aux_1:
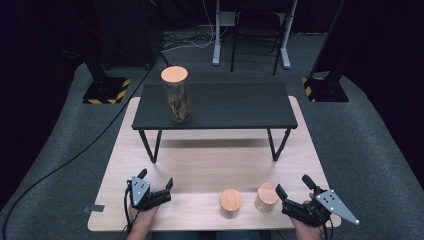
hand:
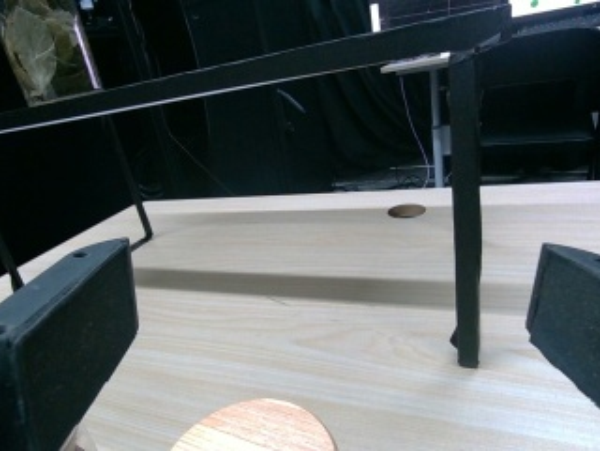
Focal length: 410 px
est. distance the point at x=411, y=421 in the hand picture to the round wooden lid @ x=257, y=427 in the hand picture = 130 mm
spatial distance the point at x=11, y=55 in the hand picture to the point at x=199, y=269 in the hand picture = 279 mm
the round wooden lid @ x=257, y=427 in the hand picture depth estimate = 157 mm
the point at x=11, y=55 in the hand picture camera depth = 328 mm
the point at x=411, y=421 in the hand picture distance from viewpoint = 248 mm
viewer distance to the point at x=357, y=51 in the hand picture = 215 mm
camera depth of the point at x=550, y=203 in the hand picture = 490 mm
